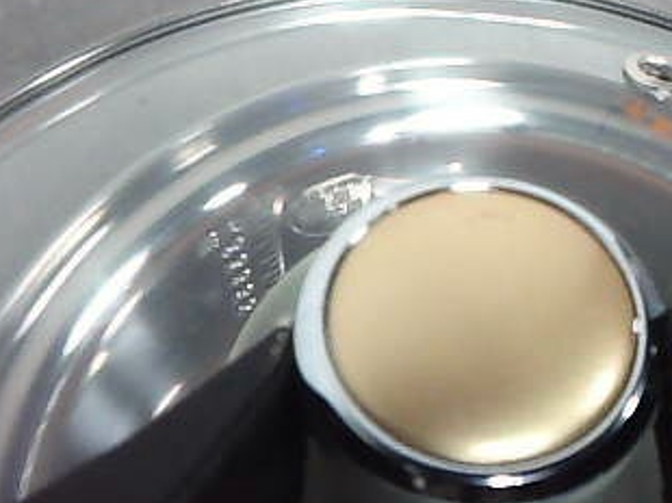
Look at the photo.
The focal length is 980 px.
- Teleop here, how wide is the pale round knob so I can set the jaws?
- 1.4 inches.
- Distance of the pale round knob from the lens?
- 4.3 inches.
